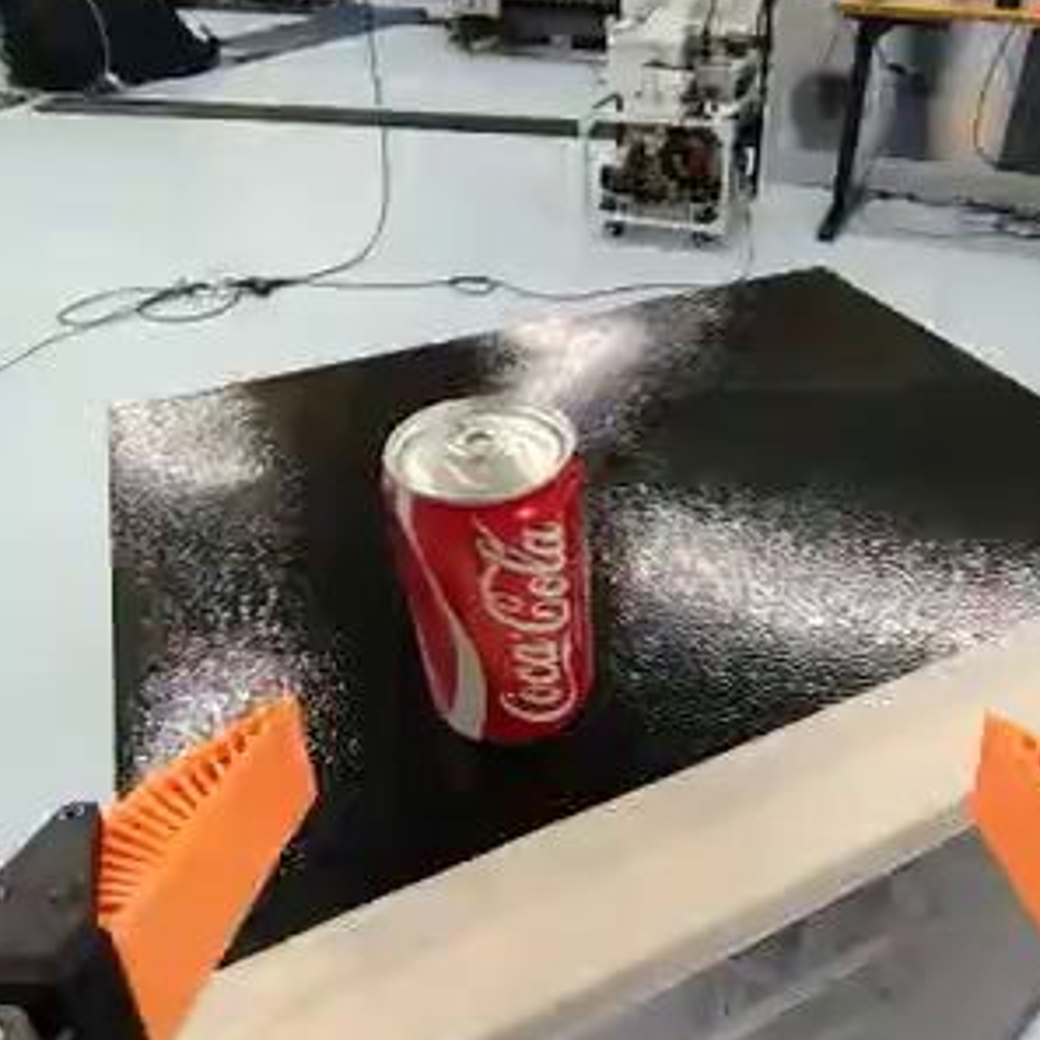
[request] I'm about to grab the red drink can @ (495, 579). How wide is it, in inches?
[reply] about 2.1 in
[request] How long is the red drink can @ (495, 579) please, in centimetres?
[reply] about 11.4 cm
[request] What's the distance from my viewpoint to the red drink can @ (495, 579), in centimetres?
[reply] about 23.5 cm
